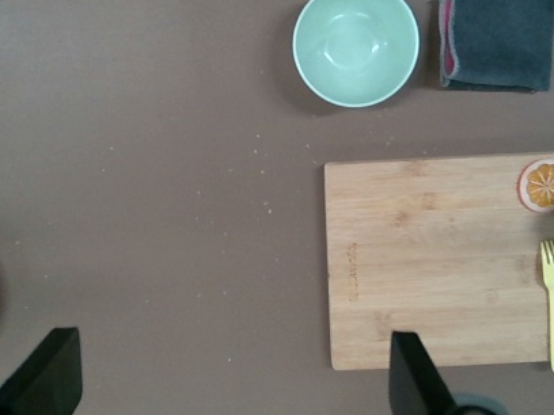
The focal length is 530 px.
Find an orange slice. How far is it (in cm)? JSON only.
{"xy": [547, 178], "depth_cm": 55.3}
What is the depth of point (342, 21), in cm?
53.3
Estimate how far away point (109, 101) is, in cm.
56.9
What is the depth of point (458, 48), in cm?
52.2
